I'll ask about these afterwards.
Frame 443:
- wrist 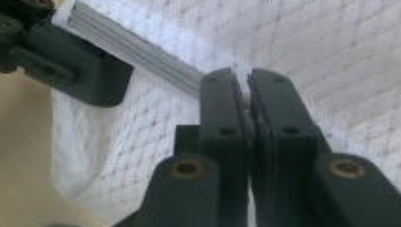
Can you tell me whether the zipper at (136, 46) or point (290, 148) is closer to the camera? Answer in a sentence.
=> The zipper at (136, 46) and point (290, 148) differ in depth, and the closer of them is point (290, 148).
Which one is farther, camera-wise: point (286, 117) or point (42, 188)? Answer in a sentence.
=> From the camera's viewpoint, the farther of point (286, 117) and point (42, 188) is point (42, 188).
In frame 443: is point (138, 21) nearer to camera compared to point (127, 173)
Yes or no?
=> yes
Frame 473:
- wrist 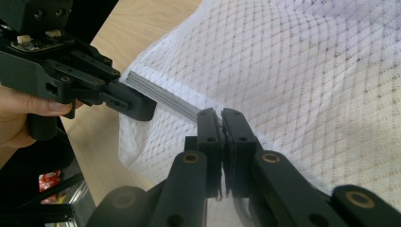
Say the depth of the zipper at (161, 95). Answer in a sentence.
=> Seen from the camera, the zipper at (161, 95) lies at a depth of 144 mm.
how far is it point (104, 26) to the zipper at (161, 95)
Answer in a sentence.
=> Point (104, 26) and the zipper at (161, 95) sit about 369 mm from each other.
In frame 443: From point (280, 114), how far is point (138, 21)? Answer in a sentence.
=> Point (138, 21) lies at a distance from point (280, 114) of about 71 mm.
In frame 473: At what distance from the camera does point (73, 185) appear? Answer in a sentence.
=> The image puts point (73, 185) at a depth of 1474 mm.
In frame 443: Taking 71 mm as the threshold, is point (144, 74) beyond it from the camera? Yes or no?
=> yes
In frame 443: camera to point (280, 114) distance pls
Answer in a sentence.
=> The image puts point (280, 114) at a depth of 82 mm.
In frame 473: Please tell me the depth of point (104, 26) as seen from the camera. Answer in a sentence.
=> The scene depth at point (104, 26) is 424 mm.
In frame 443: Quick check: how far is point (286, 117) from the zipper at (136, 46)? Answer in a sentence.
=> In the real scene, point (286, 117) and the zipper at (136, 46) are separated by 70 mm, point to point.
